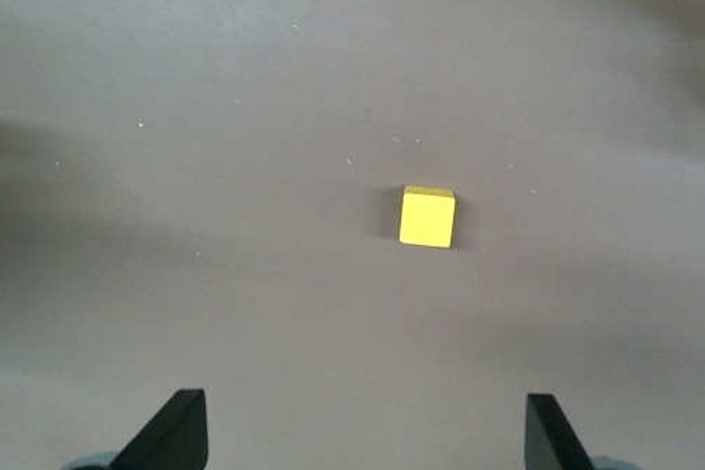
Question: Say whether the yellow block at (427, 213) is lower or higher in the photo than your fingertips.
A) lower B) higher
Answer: B

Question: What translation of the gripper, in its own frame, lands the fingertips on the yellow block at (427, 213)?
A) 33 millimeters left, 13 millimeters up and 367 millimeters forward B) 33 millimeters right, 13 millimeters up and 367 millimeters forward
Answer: B

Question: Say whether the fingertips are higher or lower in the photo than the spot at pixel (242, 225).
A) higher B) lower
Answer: B

